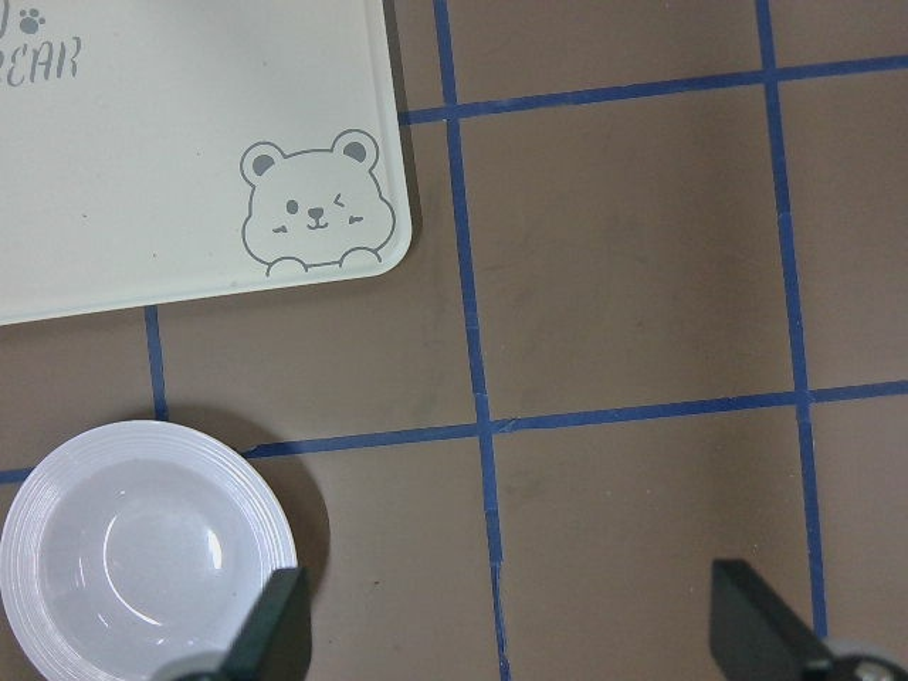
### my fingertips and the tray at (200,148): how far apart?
0.446 m.

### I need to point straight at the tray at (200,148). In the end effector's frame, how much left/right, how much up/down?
Left: 0.207 m, up: 0.165 m.

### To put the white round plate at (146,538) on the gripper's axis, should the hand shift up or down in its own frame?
Down.

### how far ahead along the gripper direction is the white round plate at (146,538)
0.329 m.

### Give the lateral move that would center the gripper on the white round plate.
Left: 0.250 m.

